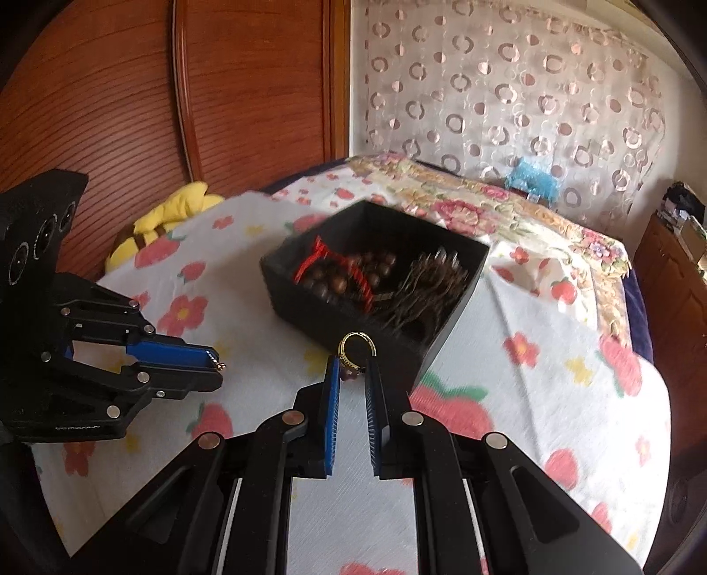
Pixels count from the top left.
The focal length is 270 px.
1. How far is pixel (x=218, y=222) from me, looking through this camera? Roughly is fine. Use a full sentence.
The photo places pixel (x=218, y=222) at a depth of 0.34 m.
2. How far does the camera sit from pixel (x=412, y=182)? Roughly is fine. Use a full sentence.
Pixel (x=412, y=182) is at a depth of 1.12 m.
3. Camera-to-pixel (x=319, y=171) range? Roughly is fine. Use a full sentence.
In this image, the depth of pixel (x=319, y=171) is roughly 1.05 m.
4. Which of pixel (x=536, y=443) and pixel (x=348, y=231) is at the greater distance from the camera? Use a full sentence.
Comparing pixel (x=536, y=443) with pixel (x=348, y=231), the object at greater depth is pixel (x=348, y=231).
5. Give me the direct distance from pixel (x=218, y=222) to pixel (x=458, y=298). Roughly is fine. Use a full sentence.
Measured point to point, pixel (x=218, y=222) and pixel (x=458, y=298) are 0.33 m apart.
